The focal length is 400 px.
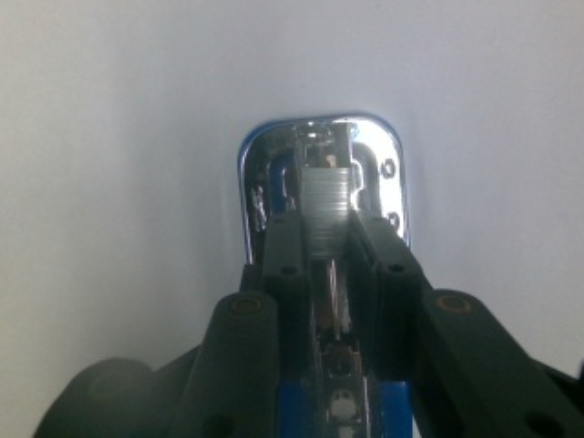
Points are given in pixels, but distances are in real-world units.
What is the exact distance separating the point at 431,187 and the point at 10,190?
16.0 centimetres

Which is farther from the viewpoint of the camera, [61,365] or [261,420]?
[61,365]

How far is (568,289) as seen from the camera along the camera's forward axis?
0.145m

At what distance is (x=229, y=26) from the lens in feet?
0.471

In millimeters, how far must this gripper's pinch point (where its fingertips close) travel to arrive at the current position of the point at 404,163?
44

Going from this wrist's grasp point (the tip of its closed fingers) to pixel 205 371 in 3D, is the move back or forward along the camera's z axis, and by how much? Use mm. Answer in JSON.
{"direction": "back", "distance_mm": 58}

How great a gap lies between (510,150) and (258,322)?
12.1cm

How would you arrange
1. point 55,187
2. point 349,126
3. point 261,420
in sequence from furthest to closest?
point 55,187 → point 349,126 → point 261,420

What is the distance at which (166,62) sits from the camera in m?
0.146

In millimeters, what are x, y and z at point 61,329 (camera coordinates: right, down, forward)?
(-91, 44, 155)

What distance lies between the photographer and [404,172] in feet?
0.435

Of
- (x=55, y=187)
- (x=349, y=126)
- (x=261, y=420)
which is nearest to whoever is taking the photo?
(x=261, y=420)

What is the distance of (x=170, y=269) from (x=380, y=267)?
0.099 m

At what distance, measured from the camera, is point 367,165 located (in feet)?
0.420

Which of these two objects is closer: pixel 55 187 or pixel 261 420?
pixel 261 420

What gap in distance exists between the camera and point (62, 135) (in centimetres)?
14.9

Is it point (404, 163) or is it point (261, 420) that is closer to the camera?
point (261, 420)

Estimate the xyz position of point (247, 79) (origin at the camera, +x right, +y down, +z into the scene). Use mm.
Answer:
(-16, -51, 145)

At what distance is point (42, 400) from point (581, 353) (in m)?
0.209

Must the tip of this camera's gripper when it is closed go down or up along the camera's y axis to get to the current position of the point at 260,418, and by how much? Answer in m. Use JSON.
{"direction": "down", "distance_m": 0.017}

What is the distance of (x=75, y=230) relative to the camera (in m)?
0.152

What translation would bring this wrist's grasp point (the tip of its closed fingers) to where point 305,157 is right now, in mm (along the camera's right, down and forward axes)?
(-4, -25, 9)

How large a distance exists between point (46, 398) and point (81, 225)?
7.2 cm

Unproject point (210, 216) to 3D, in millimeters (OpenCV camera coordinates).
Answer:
(-31, -1, 149)

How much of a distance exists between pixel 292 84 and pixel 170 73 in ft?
0.149

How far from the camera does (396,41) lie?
0.141m

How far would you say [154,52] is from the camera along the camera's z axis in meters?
0.146
